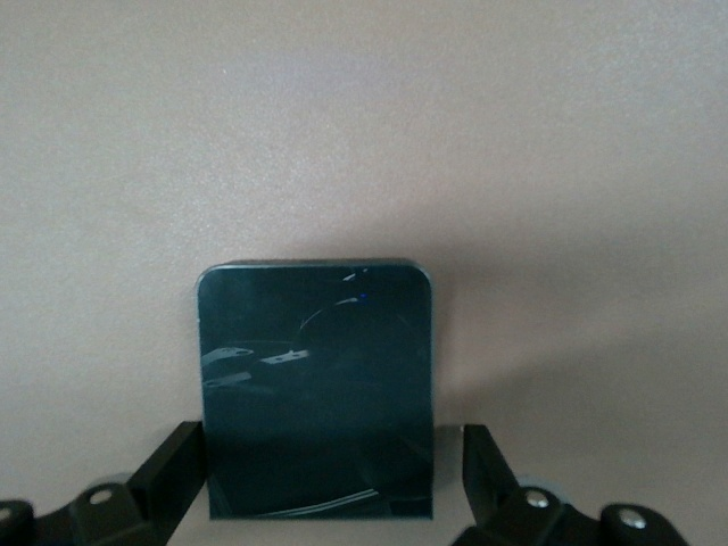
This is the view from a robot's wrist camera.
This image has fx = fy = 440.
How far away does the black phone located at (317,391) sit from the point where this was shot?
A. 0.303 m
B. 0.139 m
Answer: B
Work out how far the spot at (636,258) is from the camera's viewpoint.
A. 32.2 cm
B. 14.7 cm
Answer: B
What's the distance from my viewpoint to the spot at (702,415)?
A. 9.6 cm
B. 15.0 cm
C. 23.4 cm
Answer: B
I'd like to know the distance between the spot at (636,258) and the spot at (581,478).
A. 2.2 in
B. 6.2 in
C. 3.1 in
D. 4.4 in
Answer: C
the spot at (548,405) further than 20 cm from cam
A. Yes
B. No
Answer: B
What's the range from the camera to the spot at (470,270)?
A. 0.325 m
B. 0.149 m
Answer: B
